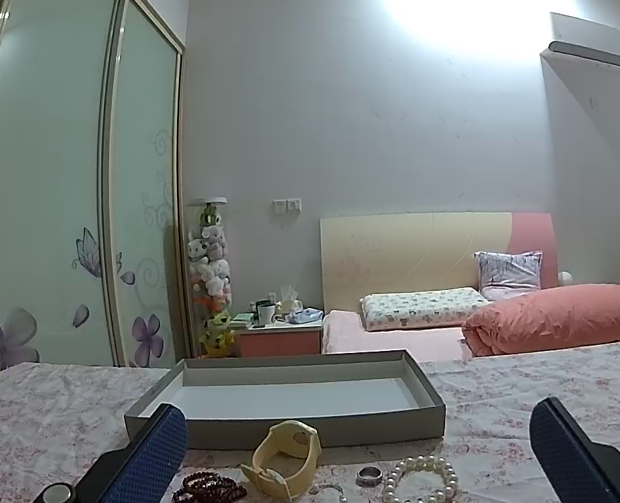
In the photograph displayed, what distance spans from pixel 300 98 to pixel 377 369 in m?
2.236

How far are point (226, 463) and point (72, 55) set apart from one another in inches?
66.12

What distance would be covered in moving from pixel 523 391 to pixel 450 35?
2.641 meters

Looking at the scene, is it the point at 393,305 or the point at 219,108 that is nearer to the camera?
the point at 393,305

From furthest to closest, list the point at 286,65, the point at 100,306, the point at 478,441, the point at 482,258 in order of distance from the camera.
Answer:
the point at 286,65
the point at 482,258
the point at 100,306
the point at 478,441

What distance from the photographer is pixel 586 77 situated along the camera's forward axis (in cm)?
233.5

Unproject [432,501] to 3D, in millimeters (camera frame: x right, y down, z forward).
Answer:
(85, 181, 251)

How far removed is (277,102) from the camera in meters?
2.489

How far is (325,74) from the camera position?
97.07 inches

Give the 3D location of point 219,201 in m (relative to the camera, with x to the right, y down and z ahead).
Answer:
(-0.530, -0.296, 2.376)

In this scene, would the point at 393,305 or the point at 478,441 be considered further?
the point at 393,305

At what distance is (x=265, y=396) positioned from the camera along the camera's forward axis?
0.509 m

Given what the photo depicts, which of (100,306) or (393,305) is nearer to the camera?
(100,306)

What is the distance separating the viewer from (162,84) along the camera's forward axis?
2.245 meters

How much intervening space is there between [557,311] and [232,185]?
6.373ft

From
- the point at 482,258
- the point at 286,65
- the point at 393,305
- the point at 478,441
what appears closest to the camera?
the point at 478,441

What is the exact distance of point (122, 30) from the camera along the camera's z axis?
1649 millimetres

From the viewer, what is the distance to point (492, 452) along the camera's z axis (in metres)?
0.314

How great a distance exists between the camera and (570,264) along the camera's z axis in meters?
2.360

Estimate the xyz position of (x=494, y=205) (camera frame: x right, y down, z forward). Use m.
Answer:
(1.141, -0.302, 2.401)

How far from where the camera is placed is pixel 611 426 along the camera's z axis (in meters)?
0.308

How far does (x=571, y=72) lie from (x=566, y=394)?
2888 mm

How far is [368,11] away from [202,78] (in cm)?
118.3
